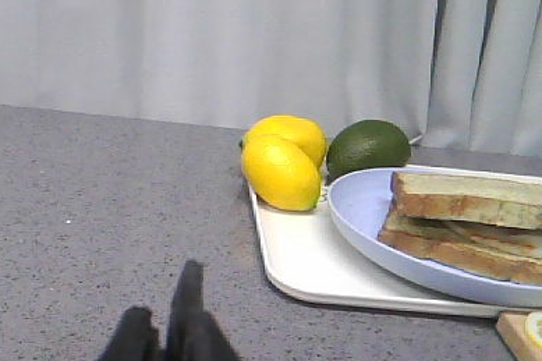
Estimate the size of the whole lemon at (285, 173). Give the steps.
True span ≈ 7.3 cm
Endpoints: (241, 159), (319, 185)
Span in the image = √((319 - 241)² + (185 - 159)²) = 82 px
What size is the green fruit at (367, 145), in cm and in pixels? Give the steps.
True span ≈ 7.5 cm
Endpoints: (328, 154), (406, 138)
Span in the image = √((406 - 328)² + (154 - 138)²) = 80 px
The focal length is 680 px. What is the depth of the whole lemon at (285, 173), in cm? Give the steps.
Depth = focal length · true span / span in the image = 680 · 7.3 / 82 = 60.5 cm
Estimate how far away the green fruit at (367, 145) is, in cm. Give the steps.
Depth = focal length · true span / span in the image = 680 · 7.5 / 80 = 63.8 cm
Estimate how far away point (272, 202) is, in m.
0.612
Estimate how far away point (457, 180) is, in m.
0.551
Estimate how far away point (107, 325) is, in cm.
44.4
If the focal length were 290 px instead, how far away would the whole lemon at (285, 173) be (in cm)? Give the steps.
Depth = focal length · true span / span in the image = 290 · 7.3 / 82 = 25.8 cm
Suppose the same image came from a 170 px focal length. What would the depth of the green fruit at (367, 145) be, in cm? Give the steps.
Depth = focal length · true span / span in the image = 170 · 7.5 / 80 = 15.9 cm
